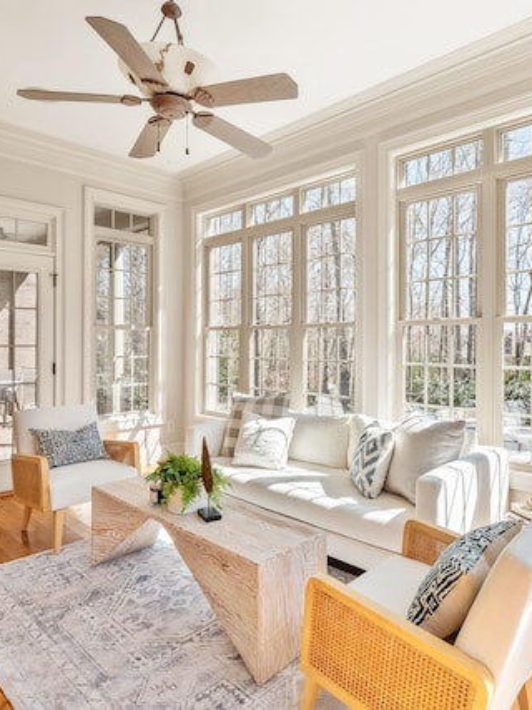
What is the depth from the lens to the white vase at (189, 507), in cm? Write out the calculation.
Edge pixels: (166, 501), (207, 504)
Physical size across the line of sight ≈ 19.6 cm
Apparent size = √((207 - 166)² + (504 - 501)²) = 41 px
Focal length ≈ 500 px
Depth = focal length × physical size / apparent size = 500 × 19.6 / 41 = 239.0 cm
